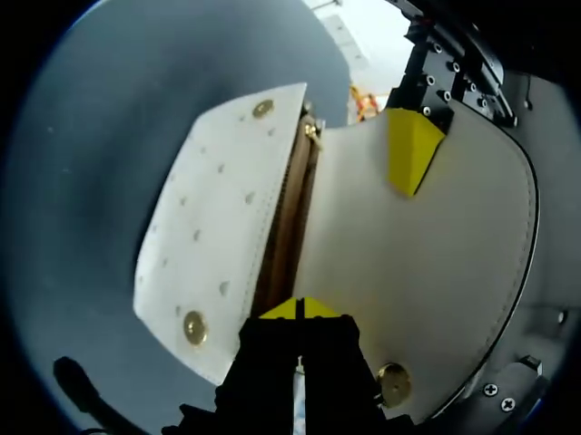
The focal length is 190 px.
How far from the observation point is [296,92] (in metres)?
0.113

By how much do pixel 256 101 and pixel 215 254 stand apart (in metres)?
0.118

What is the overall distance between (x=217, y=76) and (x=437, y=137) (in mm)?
268

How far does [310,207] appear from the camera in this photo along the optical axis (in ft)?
0.401

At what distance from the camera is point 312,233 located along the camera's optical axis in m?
0.119

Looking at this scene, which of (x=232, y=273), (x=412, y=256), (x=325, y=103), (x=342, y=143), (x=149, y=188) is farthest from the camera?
(x=325, y=103)

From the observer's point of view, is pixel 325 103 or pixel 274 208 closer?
pixel 274 208

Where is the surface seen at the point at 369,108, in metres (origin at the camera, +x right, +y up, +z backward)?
(1.183, 1.921, -2.582)

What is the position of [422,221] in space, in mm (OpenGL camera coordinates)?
(55, 2, -73)

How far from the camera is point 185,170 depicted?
13.8 cm

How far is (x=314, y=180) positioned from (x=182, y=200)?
101 mm

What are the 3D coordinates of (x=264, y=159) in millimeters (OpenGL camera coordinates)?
(-19, 39, -107)

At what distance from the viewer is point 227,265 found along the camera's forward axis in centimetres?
9.9

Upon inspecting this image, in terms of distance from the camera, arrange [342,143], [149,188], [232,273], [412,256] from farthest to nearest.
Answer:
[149,188]
[342,143]
[232,273]
[412,256]

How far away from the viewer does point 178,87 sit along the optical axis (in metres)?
0.150

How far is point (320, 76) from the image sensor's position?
1.357ft

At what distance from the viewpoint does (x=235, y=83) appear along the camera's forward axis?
21.5cm

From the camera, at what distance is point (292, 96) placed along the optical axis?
113mm

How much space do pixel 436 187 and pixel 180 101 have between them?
250 mm

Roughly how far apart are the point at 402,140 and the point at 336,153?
2.14 inches

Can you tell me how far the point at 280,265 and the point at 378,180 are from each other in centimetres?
7.2

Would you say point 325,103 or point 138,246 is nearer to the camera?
point 138,246

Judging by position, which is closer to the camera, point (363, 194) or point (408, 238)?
point (408, 238)
